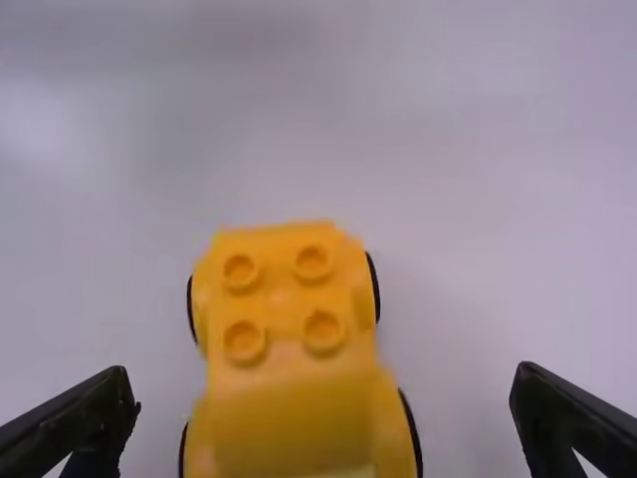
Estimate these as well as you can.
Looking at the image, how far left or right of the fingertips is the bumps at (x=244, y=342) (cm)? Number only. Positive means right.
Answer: -1.7
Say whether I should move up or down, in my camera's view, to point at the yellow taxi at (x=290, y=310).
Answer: up
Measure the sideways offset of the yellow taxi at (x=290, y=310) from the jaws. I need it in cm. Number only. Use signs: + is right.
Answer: -0.7
